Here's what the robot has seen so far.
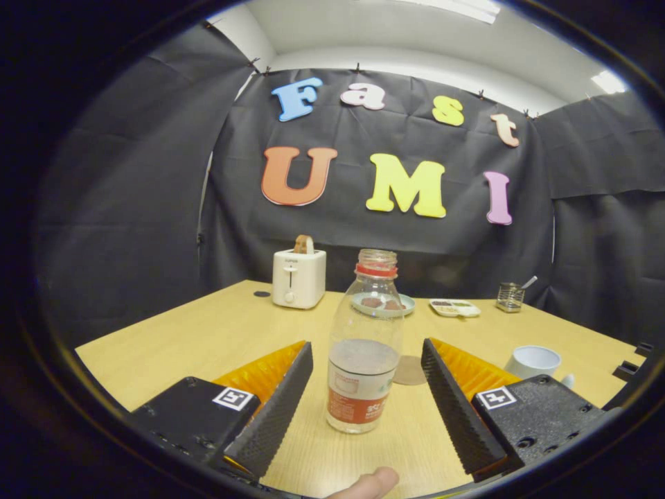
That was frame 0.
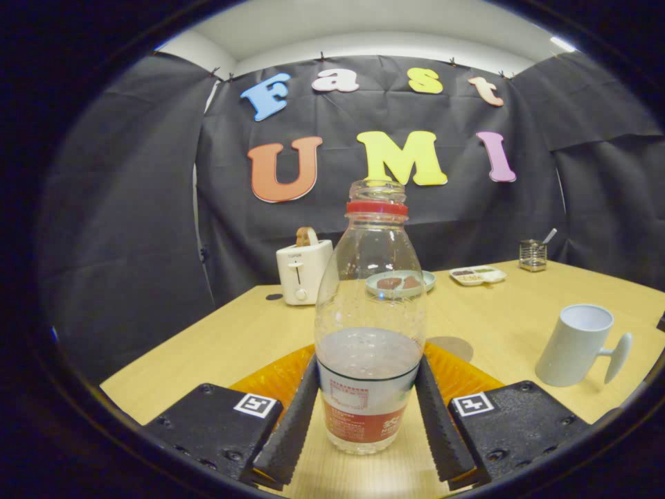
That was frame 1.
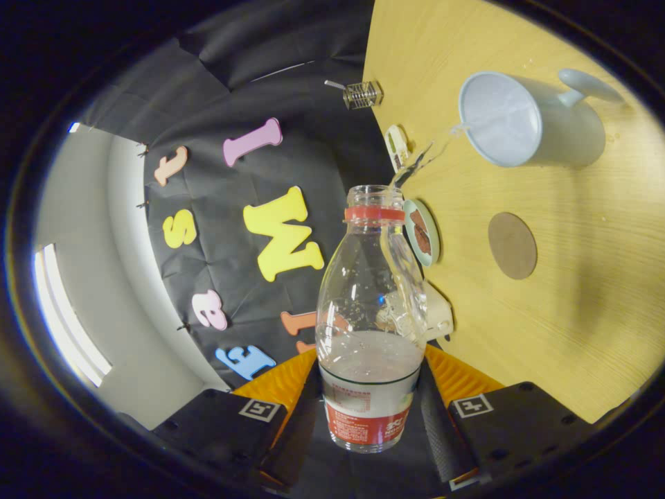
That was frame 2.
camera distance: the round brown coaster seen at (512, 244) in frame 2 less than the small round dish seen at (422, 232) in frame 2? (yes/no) yes
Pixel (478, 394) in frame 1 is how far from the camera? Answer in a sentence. Pixel (478, 394) in frame 1 sits about 5.9 centimetres away.
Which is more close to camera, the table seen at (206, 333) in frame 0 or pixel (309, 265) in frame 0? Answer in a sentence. It's the table seen at (206, 333) in frame 0.
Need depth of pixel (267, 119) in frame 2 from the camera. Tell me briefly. About 82.5 centimetres.
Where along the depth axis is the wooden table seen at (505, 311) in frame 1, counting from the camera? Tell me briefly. Looks like 33.1 centimetres.
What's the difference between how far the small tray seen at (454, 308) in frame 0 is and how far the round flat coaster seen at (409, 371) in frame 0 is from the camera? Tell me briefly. About 31.1 centimetres further away.
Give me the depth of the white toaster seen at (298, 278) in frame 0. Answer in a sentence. It's roughly 57.7 centimetres from the lens.
